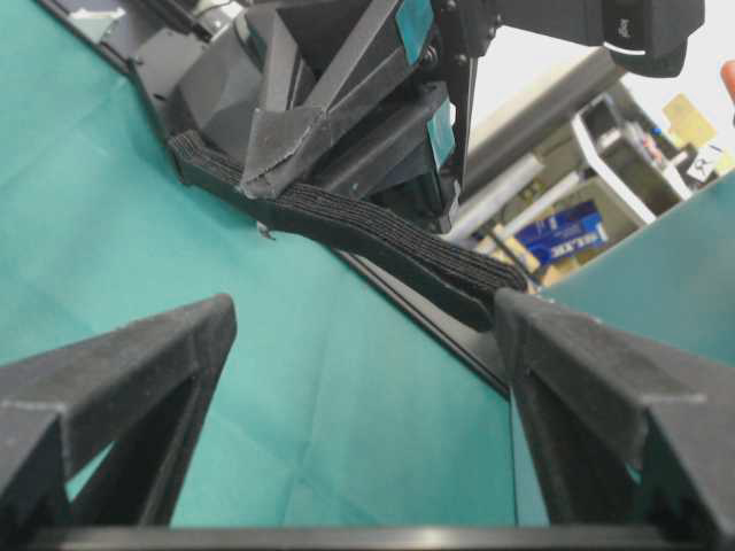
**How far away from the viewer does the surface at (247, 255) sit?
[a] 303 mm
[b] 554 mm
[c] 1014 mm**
[b]

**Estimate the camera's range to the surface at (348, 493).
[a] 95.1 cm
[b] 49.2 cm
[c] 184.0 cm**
[b]

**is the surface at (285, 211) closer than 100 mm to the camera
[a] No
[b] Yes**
[a]

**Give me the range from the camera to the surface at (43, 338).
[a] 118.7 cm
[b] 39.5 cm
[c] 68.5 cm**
[b]

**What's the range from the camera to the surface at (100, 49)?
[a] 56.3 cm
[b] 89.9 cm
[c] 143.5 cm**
[a]

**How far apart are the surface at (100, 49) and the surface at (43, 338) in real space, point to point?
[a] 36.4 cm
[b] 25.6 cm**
[b]

